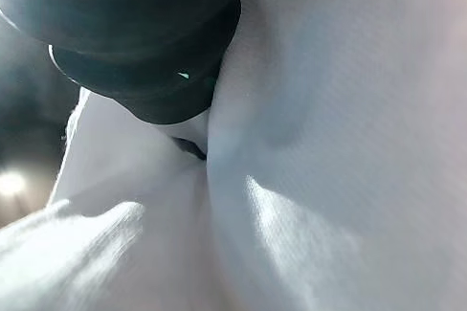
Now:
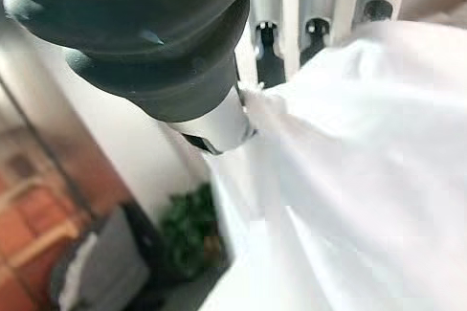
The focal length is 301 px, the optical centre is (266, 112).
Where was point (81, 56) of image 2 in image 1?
on the gripper
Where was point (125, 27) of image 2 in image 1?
on the gripper
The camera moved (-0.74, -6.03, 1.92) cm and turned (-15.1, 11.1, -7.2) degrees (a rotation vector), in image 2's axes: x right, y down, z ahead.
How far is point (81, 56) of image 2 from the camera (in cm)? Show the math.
Match in image 1: it moves with the camera, so can't triangulate
Estimated depth ~ 7.5 cm
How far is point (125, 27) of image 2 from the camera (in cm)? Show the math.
Match in image 1: it moves with the camera, so can't triangulate
Estimated depth ~ 6.0 cm
